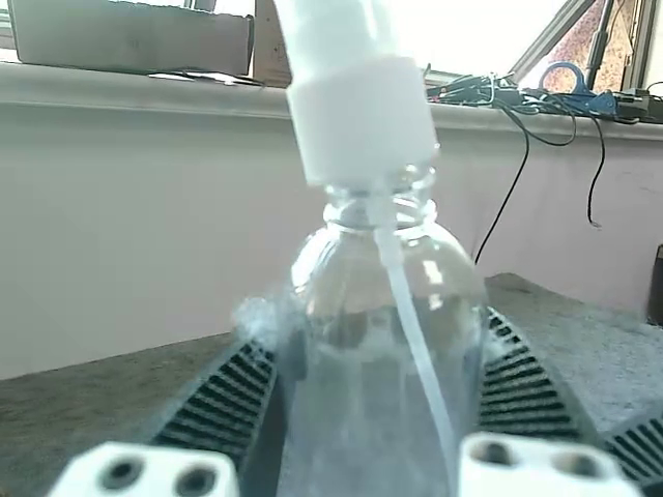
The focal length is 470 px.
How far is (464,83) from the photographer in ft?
2.237

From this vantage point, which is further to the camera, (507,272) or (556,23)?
(556,23)

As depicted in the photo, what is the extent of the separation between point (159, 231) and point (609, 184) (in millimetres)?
858

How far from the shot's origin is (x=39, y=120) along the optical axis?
0.384 m

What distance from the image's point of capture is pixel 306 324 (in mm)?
102

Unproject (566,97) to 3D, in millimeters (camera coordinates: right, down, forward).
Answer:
(388, -247, 774)

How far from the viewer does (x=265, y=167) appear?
19.82 inches

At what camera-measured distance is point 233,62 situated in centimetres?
41.6

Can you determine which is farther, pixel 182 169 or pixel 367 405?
pixel 182 169

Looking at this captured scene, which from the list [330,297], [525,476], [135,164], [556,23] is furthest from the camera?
[556,23]

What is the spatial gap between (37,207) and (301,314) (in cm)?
38.6

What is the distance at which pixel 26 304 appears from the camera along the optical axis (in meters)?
0.410

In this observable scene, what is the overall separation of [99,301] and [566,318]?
0.562 metres

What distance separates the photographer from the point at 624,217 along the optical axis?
986 mm

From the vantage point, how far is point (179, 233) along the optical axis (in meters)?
0.469

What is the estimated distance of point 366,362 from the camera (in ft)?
0.322

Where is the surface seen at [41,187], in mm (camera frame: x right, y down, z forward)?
(-244, -50, 396)

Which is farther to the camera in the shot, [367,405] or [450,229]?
[450,229]

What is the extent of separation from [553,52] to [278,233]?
85.2 cm

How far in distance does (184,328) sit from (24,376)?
5.73 inches

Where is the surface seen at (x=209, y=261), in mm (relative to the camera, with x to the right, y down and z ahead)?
(-128, 15, 494)

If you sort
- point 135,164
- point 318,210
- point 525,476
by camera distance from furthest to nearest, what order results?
point 318,210
point 135,164
point 525,476

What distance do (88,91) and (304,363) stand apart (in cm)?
36.1
